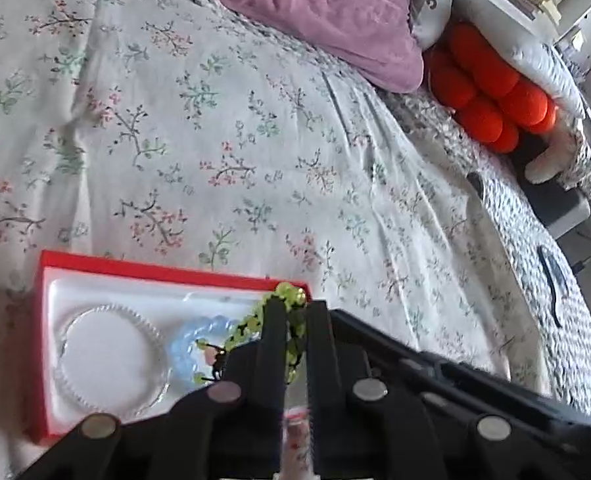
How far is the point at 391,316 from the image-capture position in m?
0.409

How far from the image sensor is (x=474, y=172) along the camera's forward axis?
66.0 centimetres

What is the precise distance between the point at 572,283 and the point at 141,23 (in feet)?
3.347

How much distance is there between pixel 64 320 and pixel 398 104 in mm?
736

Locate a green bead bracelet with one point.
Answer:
(288,298)

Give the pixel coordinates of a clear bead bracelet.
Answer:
(114, 364)

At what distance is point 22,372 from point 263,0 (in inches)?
22.17

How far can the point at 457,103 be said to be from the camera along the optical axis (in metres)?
0.881

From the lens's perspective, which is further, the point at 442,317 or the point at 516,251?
the point at 516,251

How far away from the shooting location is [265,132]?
16.07 inches

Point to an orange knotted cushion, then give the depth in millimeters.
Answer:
(495,88), 828 millimeters

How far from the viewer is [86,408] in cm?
16.3

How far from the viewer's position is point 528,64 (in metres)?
0.715

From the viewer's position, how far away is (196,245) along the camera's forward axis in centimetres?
30.2

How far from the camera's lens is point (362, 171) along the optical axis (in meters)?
0.490

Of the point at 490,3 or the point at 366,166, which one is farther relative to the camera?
the point at 490,3

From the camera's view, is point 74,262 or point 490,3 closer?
point 74,262

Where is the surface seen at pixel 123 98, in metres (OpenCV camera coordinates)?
(-0.144, -0.117, 0.303)

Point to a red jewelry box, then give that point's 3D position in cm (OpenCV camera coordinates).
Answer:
(38, 344), at (-11.5, 4.9, 15.2)

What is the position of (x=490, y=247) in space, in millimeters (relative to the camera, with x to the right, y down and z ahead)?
(305, 15, 584)

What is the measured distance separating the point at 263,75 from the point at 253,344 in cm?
39.0
